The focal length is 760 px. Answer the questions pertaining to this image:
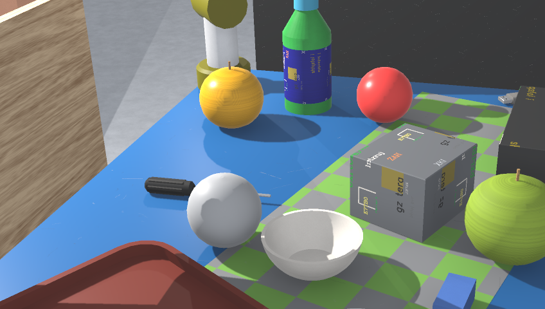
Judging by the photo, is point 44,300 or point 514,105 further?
point 514,105

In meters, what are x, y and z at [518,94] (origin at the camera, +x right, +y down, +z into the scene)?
(0.286, -0.070, 0.882)

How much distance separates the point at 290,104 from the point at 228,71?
0.332 ft

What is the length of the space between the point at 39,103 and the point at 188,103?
240 millimetres

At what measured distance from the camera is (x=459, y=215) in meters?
0.717

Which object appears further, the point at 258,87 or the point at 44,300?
the point at 258,87

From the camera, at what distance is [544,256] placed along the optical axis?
0.625 metres

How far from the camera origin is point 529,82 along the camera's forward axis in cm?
117.0

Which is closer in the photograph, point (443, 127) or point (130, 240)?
point (130, 240)

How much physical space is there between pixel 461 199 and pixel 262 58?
2.134 ft

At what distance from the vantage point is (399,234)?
0.690 m

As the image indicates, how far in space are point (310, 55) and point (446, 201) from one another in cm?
29.7

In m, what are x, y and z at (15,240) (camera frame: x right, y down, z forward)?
(-0.361, 0.120, 1.065)

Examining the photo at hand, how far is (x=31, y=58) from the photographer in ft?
3.462

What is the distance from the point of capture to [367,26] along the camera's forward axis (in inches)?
47.83

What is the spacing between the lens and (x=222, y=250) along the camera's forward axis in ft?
2.230

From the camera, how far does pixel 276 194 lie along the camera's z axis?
2.520 ft
